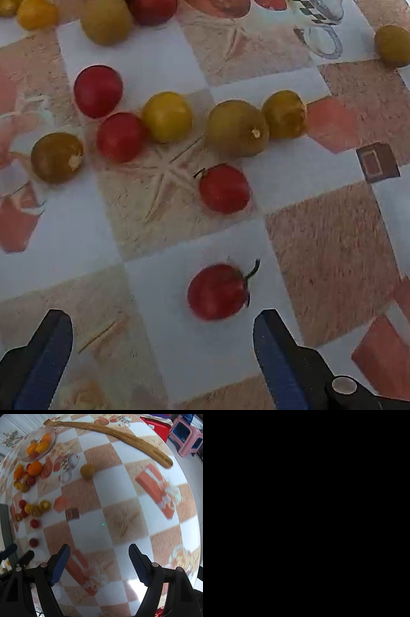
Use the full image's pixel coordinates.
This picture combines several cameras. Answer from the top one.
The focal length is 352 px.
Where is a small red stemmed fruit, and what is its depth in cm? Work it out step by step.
Position in the image: (219, 291)
Edges: (187, 294), (248, 289)
Size in the image = sqrt((248 - 187)^2 + (294 - 289)^2) = 61 px
Physical size ≈ 2.4 cm
Depth = focal length * physical size / size in the image = 352 * 2.4 / 61 = 13.8 cm
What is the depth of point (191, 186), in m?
0.154
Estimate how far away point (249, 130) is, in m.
0.136
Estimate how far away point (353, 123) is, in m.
0.161
